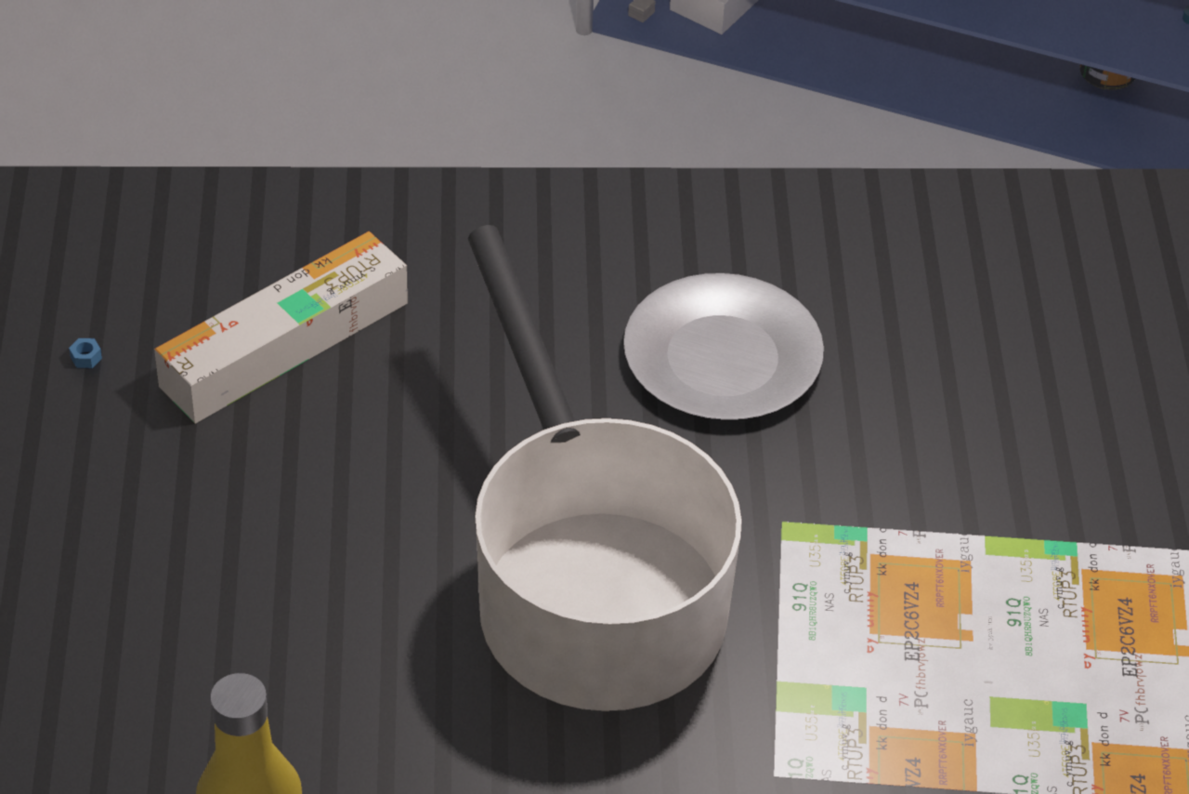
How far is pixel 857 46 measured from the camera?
335.4 centimetres

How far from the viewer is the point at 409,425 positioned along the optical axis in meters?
2.00

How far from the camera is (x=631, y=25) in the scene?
336.8 cm

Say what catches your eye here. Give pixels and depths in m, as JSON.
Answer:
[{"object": "plate", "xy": [724, 346], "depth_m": 2.056}, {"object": "nut", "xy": [85, 348], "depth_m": 2.036}]

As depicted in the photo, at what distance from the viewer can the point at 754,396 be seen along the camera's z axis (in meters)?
2.02

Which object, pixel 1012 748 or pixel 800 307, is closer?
pixel 1012 748

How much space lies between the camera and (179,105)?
326.1cm

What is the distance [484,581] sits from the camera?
5.993 feet

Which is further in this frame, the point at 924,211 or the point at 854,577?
the point at 924,211

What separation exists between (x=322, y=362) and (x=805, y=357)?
0.34 m

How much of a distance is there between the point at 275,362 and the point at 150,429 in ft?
0.33

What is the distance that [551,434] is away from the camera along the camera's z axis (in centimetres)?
187.7

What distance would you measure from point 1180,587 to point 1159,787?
166 mm

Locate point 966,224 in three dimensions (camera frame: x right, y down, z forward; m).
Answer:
(0.281, -0.130, 2.153)

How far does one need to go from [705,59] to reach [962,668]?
5.161 ft

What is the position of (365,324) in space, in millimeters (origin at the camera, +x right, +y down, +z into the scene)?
(-165, -53, 2060)

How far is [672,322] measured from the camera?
6.777ft
